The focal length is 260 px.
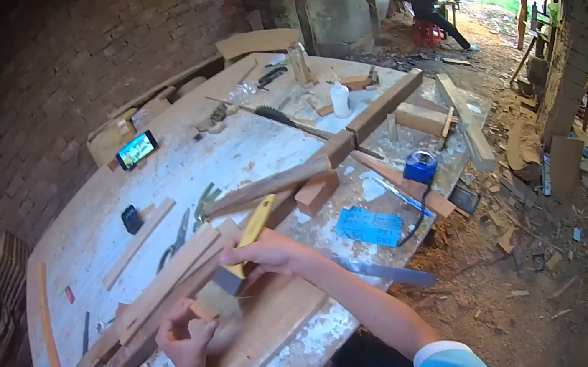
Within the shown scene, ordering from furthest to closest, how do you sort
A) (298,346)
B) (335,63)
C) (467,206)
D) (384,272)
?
1. (335,63)
2. (467,206)
3. (384,272)
4. (298,346)

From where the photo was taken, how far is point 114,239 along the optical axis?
0.615m

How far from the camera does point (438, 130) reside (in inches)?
20.54

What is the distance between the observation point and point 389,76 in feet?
2.670

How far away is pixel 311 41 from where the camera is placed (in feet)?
8.791

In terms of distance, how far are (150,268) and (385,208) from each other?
1.739 ft

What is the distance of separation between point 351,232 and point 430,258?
3.000 feet

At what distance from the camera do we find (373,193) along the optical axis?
48.7 cm

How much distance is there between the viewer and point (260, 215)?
0.344 m

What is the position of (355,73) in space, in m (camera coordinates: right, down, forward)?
(0.222, -0.419, 0.884)

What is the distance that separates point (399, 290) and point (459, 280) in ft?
1.077

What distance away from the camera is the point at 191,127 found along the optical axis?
2.837ft

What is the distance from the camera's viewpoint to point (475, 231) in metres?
1.104

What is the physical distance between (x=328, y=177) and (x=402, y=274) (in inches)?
8.77

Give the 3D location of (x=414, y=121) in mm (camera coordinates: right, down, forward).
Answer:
(282, -154, 552)

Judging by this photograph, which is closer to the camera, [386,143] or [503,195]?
[386,143]

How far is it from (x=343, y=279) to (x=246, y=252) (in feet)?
0.422

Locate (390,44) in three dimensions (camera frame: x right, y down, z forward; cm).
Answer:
(138.7, -212.2, 323.1)

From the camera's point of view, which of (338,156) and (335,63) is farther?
(335,63)

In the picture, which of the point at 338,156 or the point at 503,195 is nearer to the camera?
the point at 338,156

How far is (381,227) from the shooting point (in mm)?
423

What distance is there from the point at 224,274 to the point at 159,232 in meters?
0.343

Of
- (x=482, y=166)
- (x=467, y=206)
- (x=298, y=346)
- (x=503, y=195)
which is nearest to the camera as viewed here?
(x=298, y=346)
